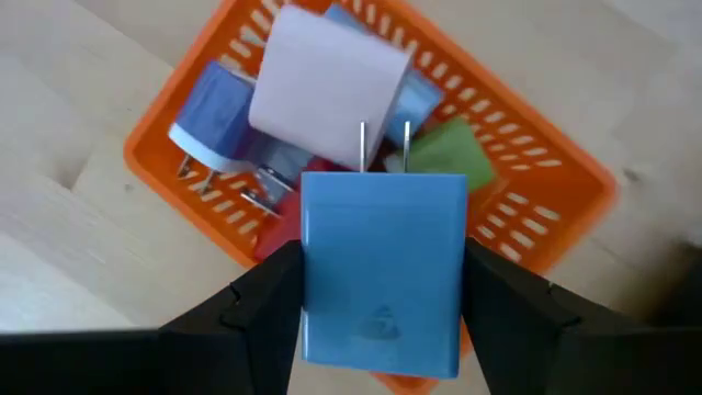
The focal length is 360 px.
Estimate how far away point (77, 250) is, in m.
0.210
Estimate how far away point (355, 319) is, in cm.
9.4
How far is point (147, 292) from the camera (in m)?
0.208
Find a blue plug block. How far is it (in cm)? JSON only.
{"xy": [382, 269], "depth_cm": 9.3}
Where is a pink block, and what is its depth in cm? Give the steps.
Location: (324, 93)
Edge pixels: (262, 62), (389, 113)
Span in the image = √((389 - 262)² + (113 - 62)²) = 137 px
Physical span ≈ 4.2 cm
Depth = focal length × physical span / span in the image = 360 × 4.2 / 137 = 11.0 cm
